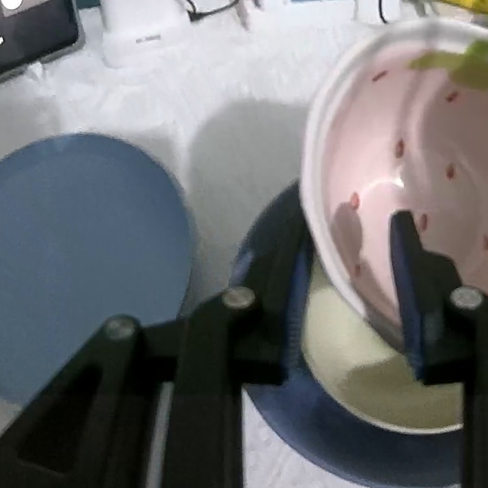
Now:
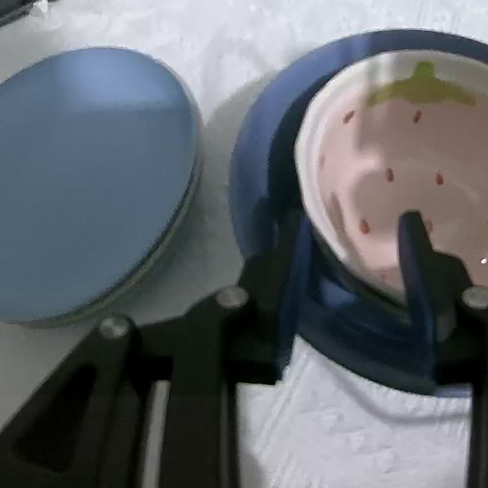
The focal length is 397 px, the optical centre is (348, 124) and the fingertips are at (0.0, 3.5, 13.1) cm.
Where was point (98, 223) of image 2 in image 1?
[102, 306]
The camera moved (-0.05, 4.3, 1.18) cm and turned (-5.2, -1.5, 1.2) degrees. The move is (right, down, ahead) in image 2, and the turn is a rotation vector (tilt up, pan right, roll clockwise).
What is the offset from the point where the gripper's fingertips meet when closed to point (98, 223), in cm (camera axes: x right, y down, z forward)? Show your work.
Same point in image 1: (102, 306)
Lens distortion: too large to triangulate
Depth by eye ≈ 19.0 cm
Right of the camera ≈ -14.4 cm
Down from the camera ≈ 5.6 cm
From the fingertips = (right, down, depth) - fingertips = (-14.4, 5.6, 19.0) - (0.0, 3.5, 13.1) = (-14.4, 2.1, 5.9) cm
Would the fingertips close on that exact spot? no
